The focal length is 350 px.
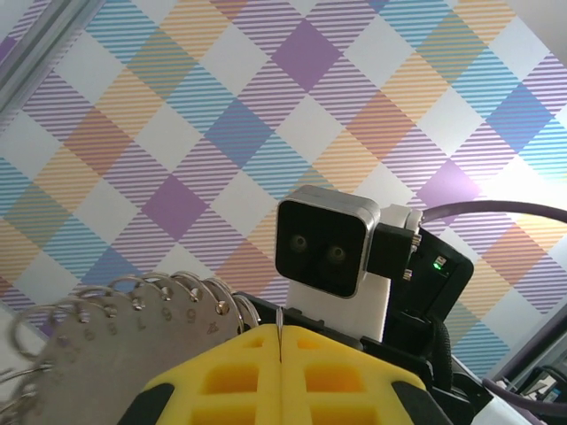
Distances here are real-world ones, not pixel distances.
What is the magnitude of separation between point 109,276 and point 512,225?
2.481 feet

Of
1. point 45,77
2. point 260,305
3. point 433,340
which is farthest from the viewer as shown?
point 45,77

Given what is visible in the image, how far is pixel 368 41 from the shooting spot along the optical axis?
59.4cm

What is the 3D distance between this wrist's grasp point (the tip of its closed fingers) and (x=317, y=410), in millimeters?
36

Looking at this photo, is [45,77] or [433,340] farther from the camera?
[45,77]

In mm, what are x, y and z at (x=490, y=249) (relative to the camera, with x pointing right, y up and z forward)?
(399, -67, 650)

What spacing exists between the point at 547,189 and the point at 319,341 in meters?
0.74

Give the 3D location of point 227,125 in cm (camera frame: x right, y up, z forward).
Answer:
(-9.0, 15.5, 61.0)

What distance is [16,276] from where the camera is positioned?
2.089ft

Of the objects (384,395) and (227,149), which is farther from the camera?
(227,149)

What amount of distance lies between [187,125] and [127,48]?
0.16m

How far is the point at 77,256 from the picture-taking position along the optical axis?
24.95 inches

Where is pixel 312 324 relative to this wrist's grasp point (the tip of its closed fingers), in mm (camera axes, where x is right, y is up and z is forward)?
(16, -19, 78)

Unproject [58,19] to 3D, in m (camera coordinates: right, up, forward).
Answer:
(-0.355, 0.314, 0.554)

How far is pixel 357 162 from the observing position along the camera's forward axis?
0.62 meters

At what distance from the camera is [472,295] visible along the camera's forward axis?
66.2 cm

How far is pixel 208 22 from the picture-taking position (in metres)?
0.59

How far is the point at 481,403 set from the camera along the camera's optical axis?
251mm

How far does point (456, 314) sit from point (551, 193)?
0.28 m

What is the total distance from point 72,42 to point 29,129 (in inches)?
6.66

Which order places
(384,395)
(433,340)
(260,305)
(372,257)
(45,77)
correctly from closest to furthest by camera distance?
1. (384,395)
2. (372,257)
3. (260,305)
4. (433,340)
5. (45,77)

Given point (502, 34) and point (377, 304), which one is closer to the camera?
point (377, 304)

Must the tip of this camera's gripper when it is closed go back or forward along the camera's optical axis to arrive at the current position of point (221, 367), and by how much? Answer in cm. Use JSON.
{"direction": "back", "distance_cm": 2.2}

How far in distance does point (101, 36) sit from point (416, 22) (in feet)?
1.77

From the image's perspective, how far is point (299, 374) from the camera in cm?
6.7

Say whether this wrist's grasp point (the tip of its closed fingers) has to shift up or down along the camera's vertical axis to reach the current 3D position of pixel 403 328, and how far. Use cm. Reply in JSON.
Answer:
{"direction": "down", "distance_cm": 4.3}

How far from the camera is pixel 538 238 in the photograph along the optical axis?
0.65 meters
